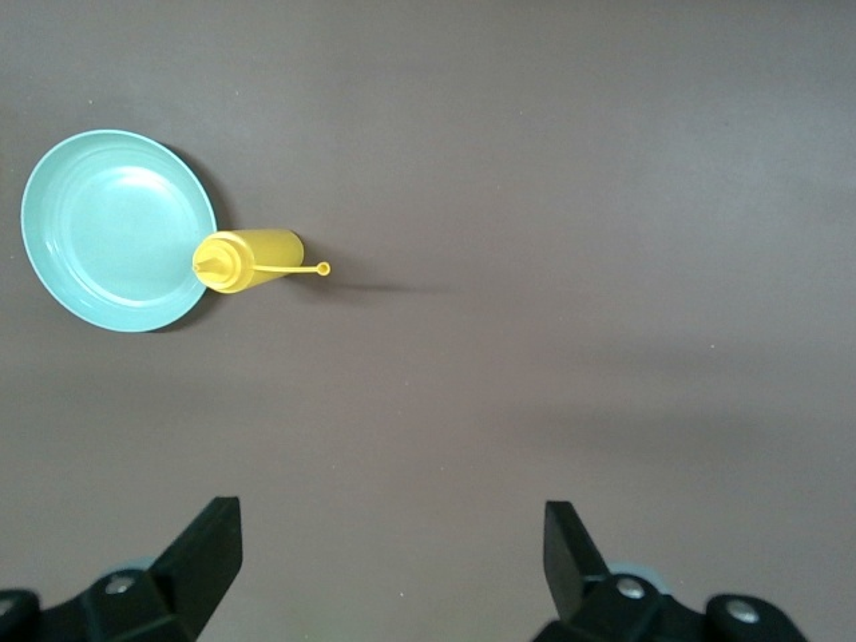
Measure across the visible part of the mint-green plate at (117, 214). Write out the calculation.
Actual size ≈ 19.7 cm
Edge pixels: (97, 324), (135, 133)
Size in pixels = √((135 - 97)² + (324 - 133)²) = 195 px
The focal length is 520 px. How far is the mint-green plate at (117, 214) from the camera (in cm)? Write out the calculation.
Distance = focal length · actual size / size in pixels = 520 · 19.7 / 195 = 52.5 cm
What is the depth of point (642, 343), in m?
0.54
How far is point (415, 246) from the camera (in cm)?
52.7
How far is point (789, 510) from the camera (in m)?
0.57
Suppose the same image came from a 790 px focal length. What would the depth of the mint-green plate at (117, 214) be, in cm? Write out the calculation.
Distance = focal length · actual size / size in pixels = 790 · 19.7 / 195 = 79.8 cm
